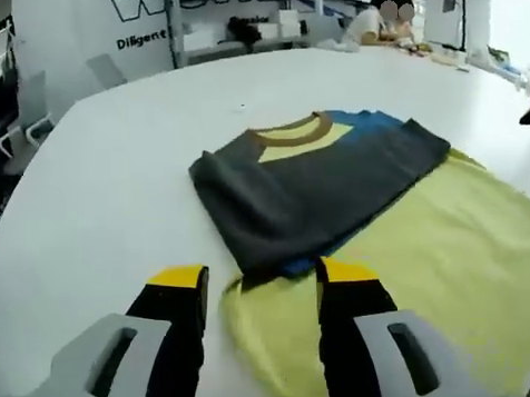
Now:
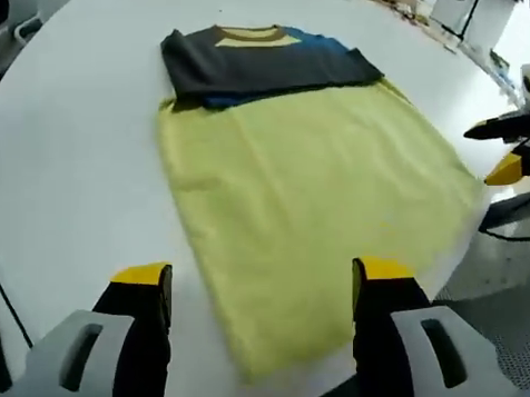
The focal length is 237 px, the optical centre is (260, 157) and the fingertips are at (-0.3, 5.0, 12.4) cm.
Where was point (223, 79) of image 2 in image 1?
[291, 224]
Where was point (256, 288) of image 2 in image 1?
out of view
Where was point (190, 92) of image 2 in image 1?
[260, 264]
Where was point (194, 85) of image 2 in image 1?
[258, 245]
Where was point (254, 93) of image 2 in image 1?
[338, 238]
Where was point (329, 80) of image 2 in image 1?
[408, 177]
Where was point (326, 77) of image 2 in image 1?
[404, 173]
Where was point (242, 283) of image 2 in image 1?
out of view
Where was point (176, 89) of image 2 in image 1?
[236, 258]
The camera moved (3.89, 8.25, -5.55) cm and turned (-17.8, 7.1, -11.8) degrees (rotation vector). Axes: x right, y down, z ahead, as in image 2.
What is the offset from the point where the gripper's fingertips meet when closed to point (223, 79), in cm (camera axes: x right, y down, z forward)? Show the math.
Match in image 1: (291, 224)
Lens distortion: too large to triangulate
Depth ≈ 25.2 cm
Right of the camera ≈ -4.1 cm
Down from the camera ≈ -8.7 cm
Offset = (right, down, depth) - fingertips = (-4.1, -8.7, 25.2) - (-0.3, 5.0, 12.4) = (-3.8, -13.7, 12.8) cm
Between the fingers? no
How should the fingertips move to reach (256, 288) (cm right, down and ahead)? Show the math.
Match in image 1: out of view, so can't triangulate
Depth ≈ 13.4 cm
Right of the camera ≈ -0.2 cm
Down from the camera ≈ 8.3 cm
Offset = (right, down, depth) - fingertips = (-0.2, 8.3, 13.4) - (-0.3, 5.0, 12.4) = (0.1, 3.3, 1.0) cm
Between the fingers? no
